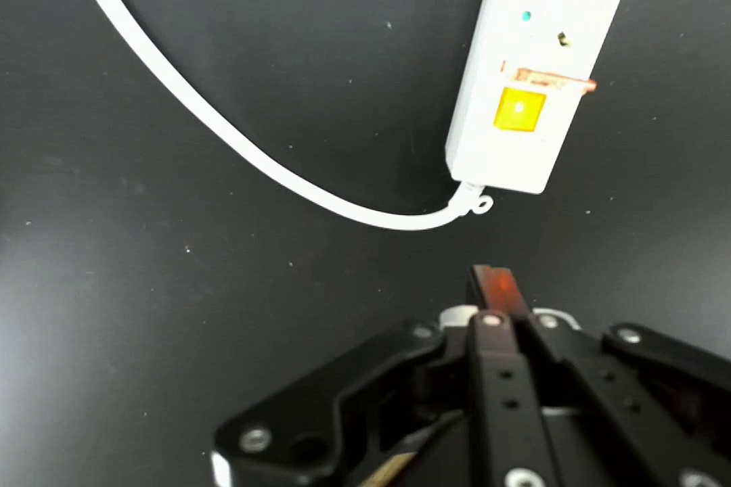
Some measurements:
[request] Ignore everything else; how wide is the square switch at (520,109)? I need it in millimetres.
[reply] My estimate is 20 mm.
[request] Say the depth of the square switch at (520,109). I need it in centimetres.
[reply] Approximately 22.9 cm.
